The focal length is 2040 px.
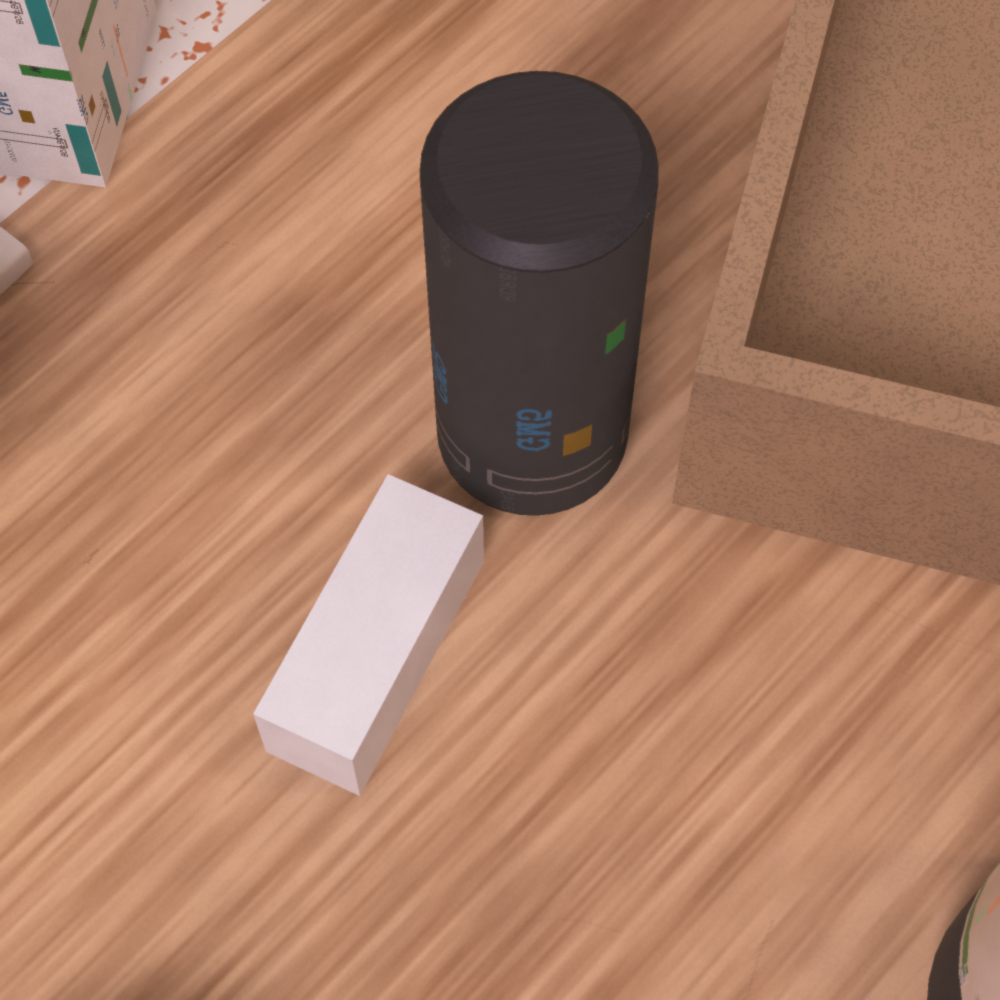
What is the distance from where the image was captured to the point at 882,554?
55.2cm

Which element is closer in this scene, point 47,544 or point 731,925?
point 731,925

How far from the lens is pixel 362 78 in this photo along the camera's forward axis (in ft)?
2.039

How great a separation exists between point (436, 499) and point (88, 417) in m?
0.111

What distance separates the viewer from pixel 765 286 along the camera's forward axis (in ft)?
1.910

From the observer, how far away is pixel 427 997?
503 millimetres

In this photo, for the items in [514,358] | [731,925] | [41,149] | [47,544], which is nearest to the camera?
[514,358]

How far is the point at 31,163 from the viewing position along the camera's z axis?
599 millimetres

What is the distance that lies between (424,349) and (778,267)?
105 millimetres

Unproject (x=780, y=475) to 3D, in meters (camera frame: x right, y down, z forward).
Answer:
(0.073, -0.006, 0.528)

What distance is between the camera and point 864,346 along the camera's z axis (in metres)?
0.578

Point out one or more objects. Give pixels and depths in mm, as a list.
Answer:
- block (371, 635): 512 mm

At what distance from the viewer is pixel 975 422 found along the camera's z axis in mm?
486

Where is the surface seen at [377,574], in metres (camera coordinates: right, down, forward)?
(-0.031, 0.019, 0.519)

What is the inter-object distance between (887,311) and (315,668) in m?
0.198

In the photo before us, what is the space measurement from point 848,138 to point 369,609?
8.42 inches

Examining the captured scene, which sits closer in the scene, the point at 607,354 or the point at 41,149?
the point at 607,354

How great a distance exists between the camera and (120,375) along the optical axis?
1.896ft
